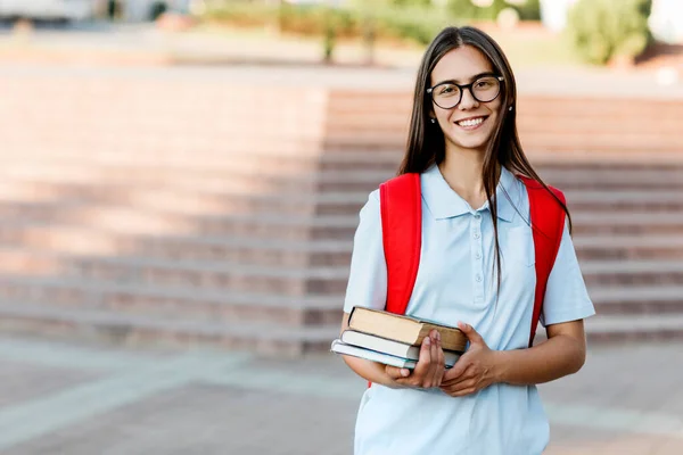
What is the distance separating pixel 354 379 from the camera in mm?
10347

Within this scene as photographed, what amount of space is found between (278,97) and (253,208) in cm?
192

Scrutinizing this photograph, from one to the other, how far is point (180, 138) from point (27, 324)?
301 centimetres

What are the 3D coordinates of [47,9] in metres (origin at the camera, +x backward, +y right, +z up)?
(-52.33, -9.42, 6.98)

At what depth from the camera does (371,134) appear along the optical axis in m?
14.1

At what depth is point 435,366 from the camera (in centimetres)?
286

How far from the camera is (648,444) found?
8.55 m

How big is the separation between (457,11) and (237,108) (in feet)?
119

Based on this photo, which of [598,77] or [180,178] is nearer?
[180,178]

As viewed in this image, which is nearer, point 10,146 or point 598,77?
point 10,146

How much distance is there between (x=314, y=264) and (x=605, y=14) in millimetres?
24774

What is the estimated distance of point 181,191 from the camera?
13.4 metres

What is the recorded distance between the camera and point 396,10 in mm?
43831

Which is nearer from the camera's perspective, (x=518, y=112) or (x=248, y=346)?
(x=248, y=346)

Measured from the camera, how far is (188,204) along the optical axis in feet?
43.6

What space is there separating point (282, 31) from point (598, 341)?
107 feet

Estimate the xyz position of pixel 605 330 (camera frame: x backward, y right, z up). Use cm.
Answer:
(-1197, 193, -75)

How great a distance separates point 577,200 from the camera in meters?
13.7

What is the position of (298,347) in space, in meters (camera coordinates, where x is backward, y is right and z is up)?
(-11.16, -0.29, -0.82)

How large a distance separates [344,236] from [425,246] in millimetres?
9318

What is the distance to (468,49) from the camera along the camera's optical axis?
122 inches

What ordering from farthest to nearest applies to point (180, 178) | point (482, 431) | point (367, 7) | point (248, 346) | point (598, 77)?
point (367, 7)
point (598, 77)
point (180, 178)
point (248, 346)
point (482, 431)

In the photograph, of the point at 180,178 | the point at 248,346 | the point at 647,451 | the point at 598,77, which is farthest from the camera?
the point at 598,77
